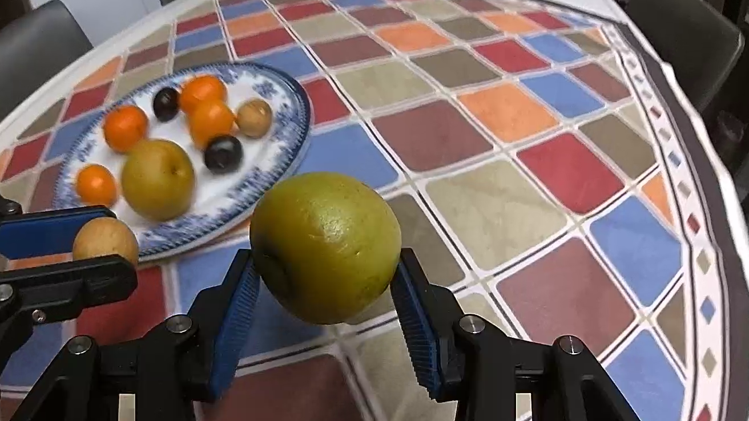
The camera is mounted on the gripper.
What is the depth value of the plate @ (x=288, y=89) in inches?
About 10.9 inches
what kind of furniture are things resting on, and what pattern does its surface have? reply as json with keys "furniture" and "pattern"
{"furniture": "table", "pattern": "multicoloured tile-like squares"}
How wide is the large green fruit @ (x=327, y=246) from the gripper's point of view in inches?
About 1.7 inches
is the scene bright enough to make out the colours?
yes, it's well lit
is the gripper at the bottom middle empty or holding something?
holding something
